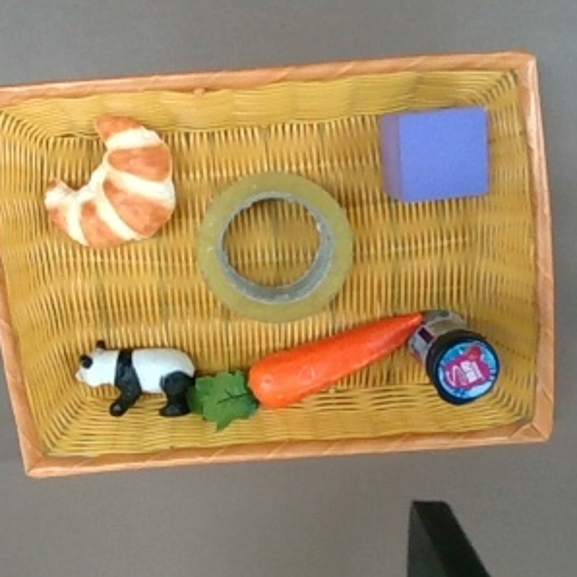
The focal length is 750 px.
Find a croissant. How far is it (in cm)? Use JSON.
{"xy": [126, 200], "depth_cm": 53.7}
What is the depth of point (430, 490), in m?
0.63
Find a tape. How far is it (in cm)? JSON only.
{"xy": [295, 301], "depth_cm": 55.4}
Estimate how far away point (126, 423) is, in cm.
58.8
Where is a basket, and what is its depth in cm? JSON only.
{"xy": [467, 254], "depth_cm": 58.9}
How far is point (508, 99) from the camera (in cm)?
53.2
